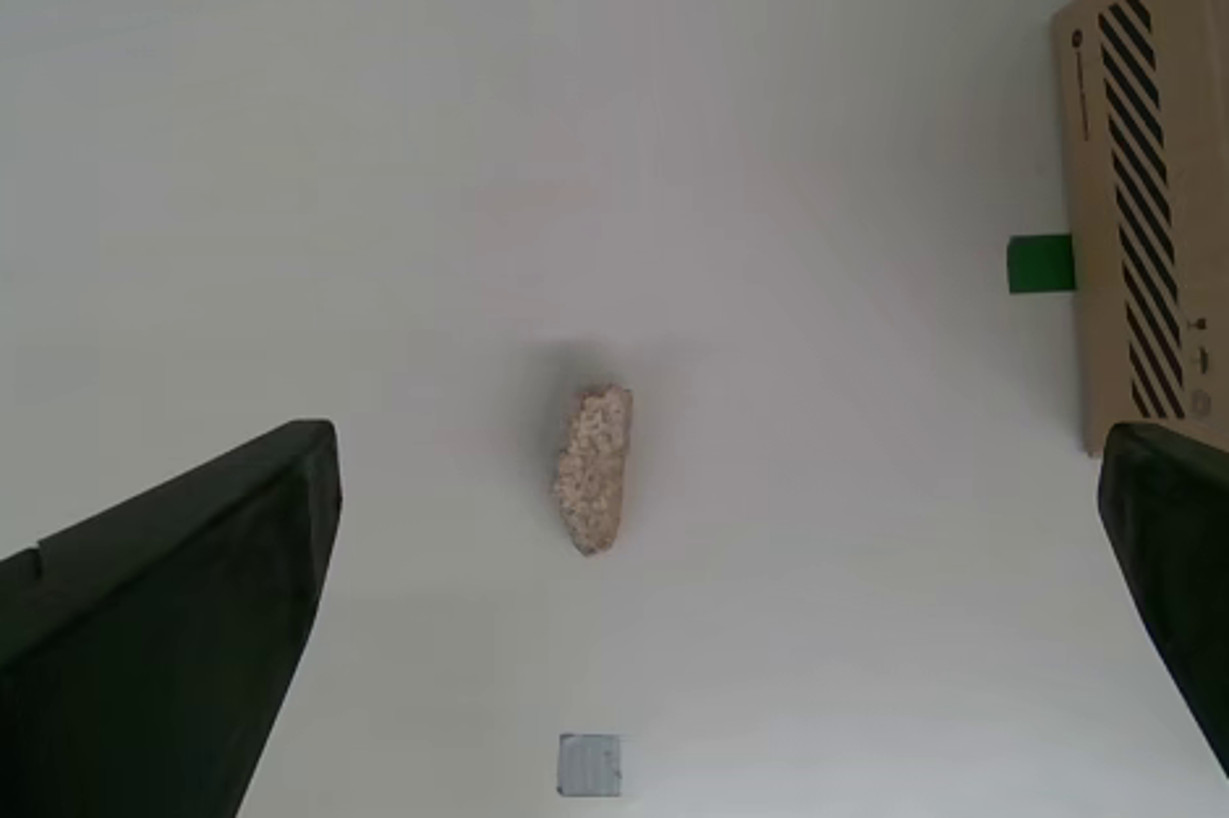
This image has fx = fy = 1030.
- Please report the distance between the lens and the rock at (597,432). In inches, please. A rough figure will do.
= 15
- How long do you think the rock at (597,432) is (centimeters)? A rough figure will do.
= 7
